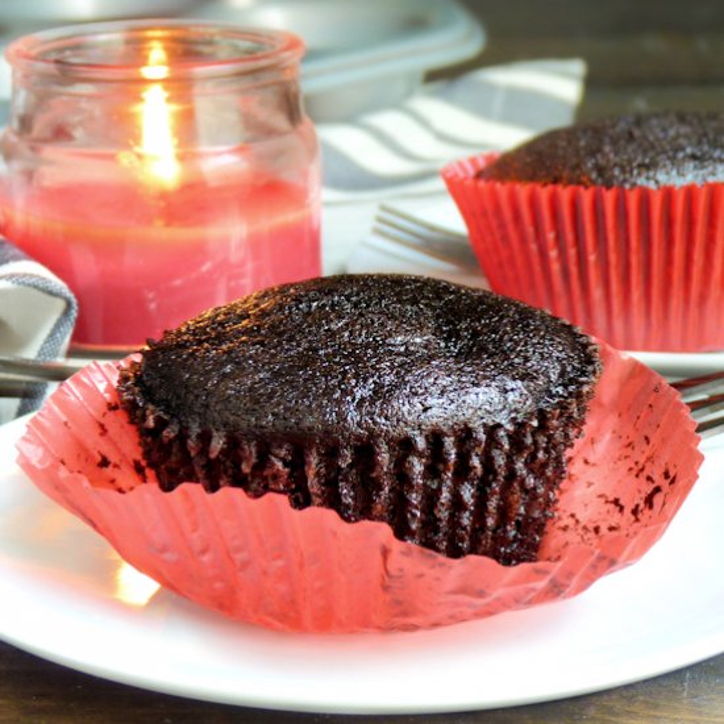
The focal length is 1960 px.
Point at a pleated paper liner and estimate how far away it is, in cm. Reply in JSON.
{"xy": [361, 557], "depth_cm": 26.2}
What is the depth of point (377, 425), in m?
0.279
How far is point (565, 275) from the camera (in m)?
0.392
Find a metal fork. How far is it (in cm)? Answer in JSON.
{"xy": [424, 237], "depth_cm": 43.6}
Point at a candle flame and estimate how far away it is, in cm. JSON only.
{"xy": [158, 121], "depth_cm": 36.7}
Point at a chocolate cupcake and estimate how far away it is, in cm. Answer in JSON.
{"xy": [375, 406], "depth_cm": 28.1}
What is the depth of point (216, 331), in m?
0.300
